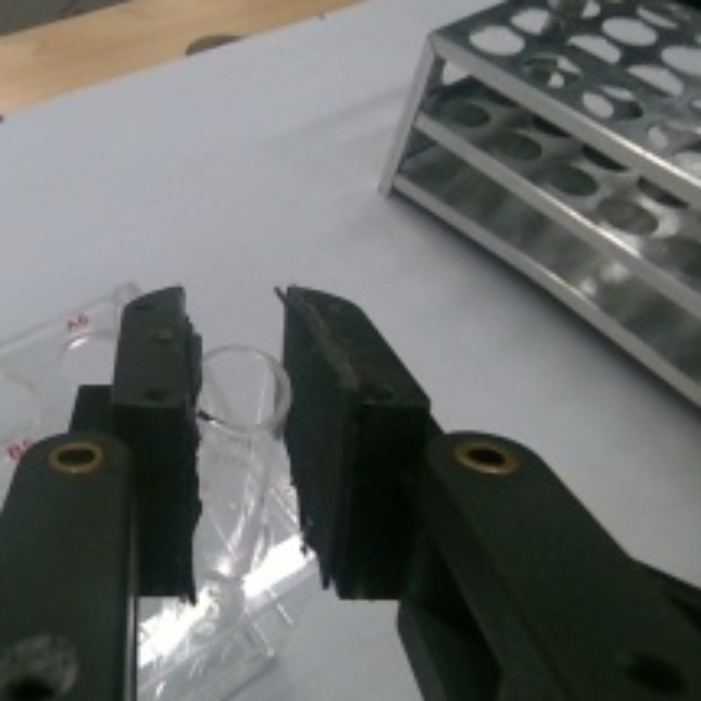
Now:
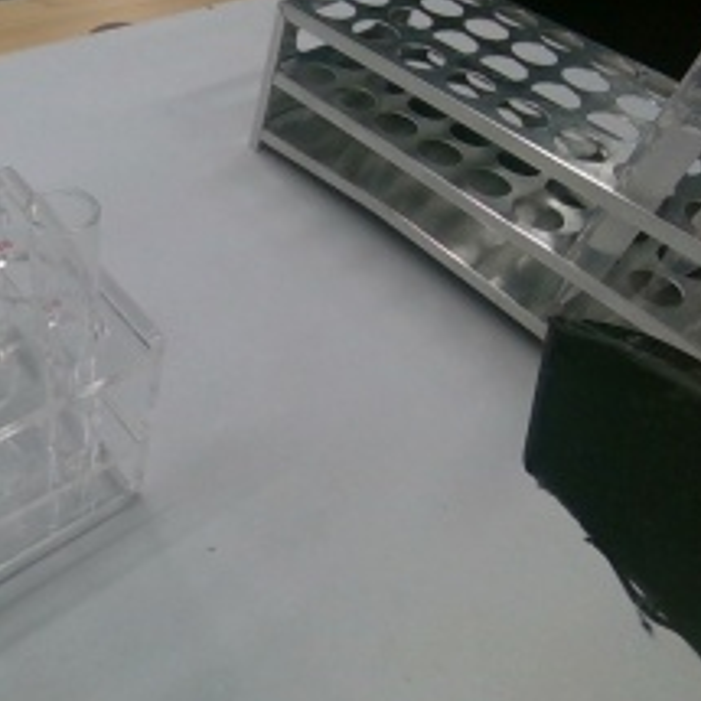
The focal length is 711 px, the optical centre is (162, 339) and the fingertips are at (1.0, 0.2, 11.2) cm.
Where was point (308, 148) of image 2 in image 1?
[448, 195]
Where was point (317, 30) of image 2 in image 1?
[476, 70]
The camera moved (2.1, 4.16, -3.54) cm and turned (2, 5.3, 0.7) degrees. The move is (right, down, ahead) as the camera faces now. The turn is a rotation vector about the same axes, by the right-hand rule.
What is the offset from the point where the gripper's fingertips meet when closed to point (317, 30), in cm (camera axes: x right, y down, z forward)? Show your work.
In image 1: (476, 70)
Lens distortion: small
With the camera's turn undone = (476, 70) rotated by (-2, -5.3, -0.7) degrees = (394, 104)
Shift in x = 394 - 317 = 77 px
Pixels from centre = 394 - 162 = 232 px
Depth = (focal length · move right - pixels from centre · move ahead) / shift = (711 · 2.1 - 232 · (-3.54)) / 77 = (1493.1 - (-821.28)) / 77 = 2314.38 / 77 = 30.1 cm
Right of the camera = (x - centre x) · depth / focal length = (317 - 162) · 30.1 / 711 = 6.6 cm
Down from the camera = (y - centre y) · depth / focal length = (30 - 339) · 30.1 / 711 = -13.1 cm
From the fingertips = (right, down, depth) - fingertips = (6.6, -13.1, 30.1) - (1.0, 0.2, 11.2) = (5.6, -13.3, 18.9) cm
If I closed now, would that point be between the fingertips? no
